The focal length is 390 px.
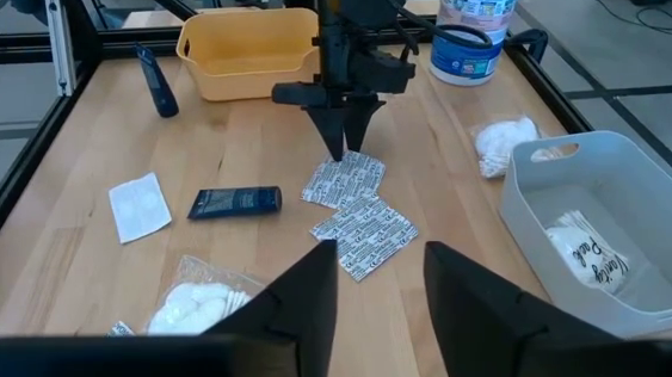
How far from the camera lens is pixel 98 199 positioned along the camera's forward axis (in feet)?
1.519

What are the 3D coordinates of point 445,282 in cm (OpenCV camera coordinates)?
(2.5, 2.1, 8.7)

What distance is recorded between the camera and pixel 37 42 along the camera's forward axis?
26.38 inches

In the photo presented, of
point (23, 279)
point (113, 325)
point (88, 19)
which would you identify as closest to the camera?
point (113, 325)

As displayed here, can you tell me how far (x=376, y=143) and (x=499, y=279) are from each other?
452 mm

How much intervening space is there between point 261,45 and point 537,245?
522 millimetres

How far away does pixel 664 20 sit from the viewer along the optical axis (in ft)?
8.828

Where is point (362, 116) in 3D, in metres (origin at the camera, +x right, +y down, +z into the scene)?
(0.033, -0.091, 0.488)

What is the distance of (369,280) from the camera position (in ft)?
1.262

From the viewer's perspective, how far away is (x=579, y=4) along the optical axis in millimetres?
2902

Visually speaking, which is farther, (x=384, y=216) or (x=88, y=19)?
(x=88, y=19)

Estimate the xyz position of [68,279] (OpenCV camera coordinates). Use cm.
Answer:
(-26.6, 9.1, 39.1)

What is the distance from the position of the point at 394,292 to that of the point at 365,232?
0.252 feet

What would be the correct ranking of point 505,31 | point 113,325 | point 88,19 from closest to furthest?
point 113,325
point 505,31
point 88,19

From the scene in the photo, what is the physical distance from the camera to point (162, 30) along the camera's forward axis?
27.49 inches

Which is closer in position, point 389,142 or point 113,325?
point 113,325

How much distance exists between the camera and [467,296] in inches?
2.99

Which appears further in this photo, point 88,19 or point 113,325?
point 88,19

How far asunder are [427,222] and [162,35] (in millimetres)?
576

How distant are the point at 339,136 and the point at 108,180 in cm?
29.0

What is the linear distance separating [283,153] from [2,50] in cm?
53.4

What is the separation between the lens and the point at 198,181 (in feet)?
1.575

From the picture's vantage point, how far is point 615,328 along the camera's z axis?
0.302 meters
